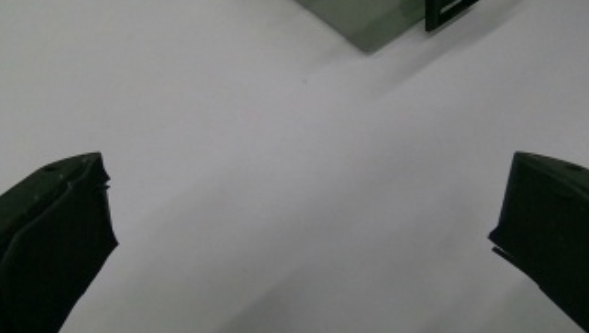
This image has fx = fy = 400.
Report the depth value at the spot at pixel (x=146, y=149). Answer in centimeters.
16.6
How far does the camera sit from the white table @ (x=254, y=129)? Answer in centimeters.
16.1
The spot at pixel (x=229, y=252) — depth? Answer in centimeters.
13.5
Can you tell how far the spot at pixel (x=190, y=65) is from the camera? Answer in centimeters.
18.8
Is distance camera to the spot at pixel (x=249, y=332) smaller than 30 cm?
yep
